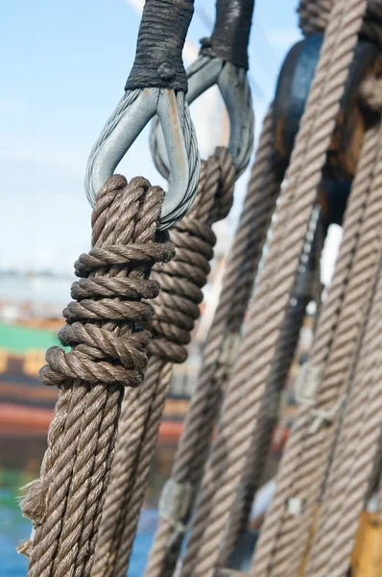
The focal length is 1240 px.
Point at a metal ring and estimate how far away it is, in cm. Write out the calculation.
Position in the image: (173, 143)
Endpoints: (125, 93), (183, 215)
Size in pixels = sqrt((183 - 125)**2 + (215 - 93)**2) = 135 px
Actual size ~ 10.9 cm
Depth = focal length * actual size / size in pixels = 1240 * 10.9 / 135 = 100.1 cm
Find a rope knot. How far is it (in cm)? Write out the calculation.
Position in the image: (192, 259)
Endpoints: (161, 357), (225, 149)
Size in pixels = sqrt((225 - 161)**2 + (357 - 149)**2) = 218 px
Actual size ~ 21.2 cm
Depth = focal length * actual size / size in pixels = 1240 * 21.2 / 218 = 120.6 cm
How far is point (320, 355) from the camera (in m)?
1.45
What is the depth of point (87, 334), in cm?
98.0
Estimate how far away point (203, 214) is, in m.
1.22
